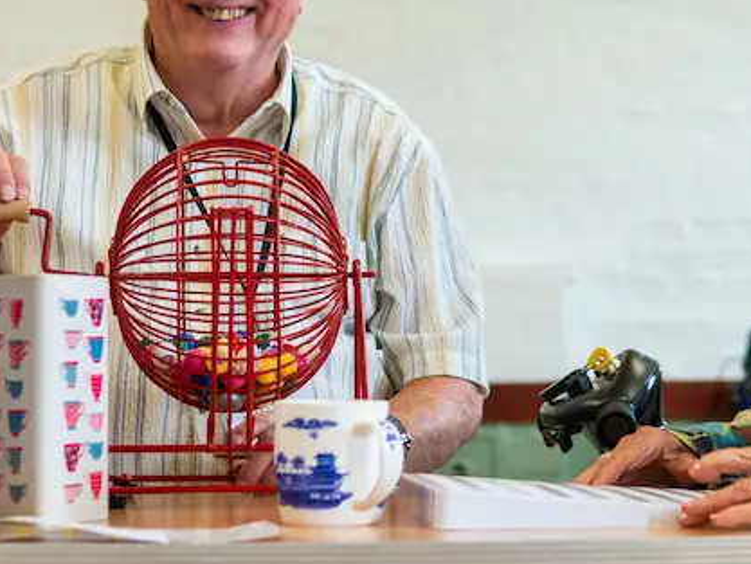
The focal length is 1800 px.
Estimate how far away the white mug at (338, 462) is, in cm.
149.9
